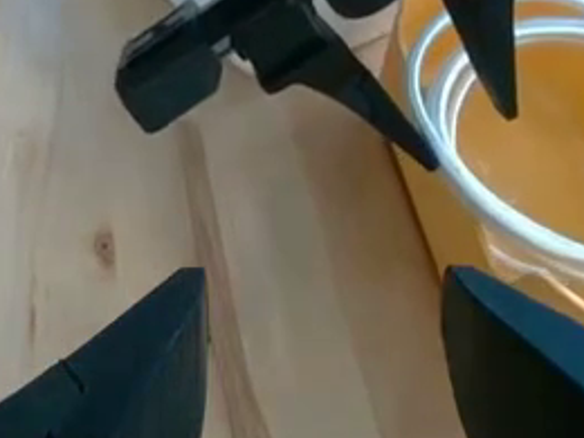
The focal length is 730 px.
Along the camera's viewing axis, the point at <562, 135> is 15.5 in out.
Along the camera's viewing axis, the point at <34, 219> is 11.2 in out.
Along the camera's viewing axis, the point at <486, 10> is 9.7 in out.
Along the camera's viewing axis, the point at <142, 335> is 3.3 in out.
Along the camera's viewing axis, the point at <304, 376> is 10.9 in out.
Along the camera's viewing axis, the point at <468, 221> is 10.9 in out.
